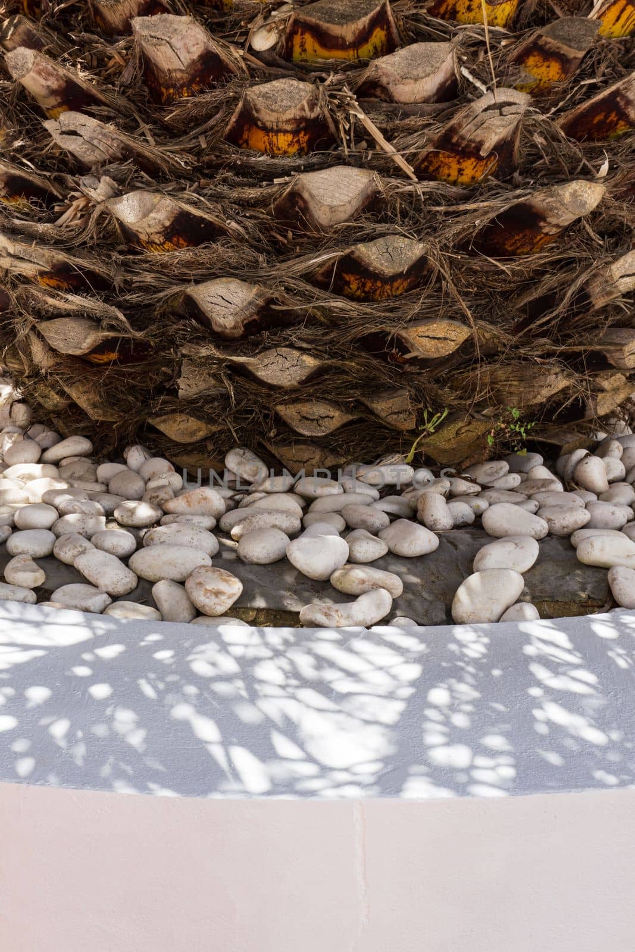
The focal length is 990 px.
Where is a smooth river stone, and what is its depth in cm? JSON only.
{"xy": [349, 611], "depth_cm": 95.3}
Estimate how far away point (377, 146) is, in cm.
100.7
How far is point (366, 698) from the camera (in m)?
0.811
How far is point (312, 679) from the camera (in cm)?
83.2
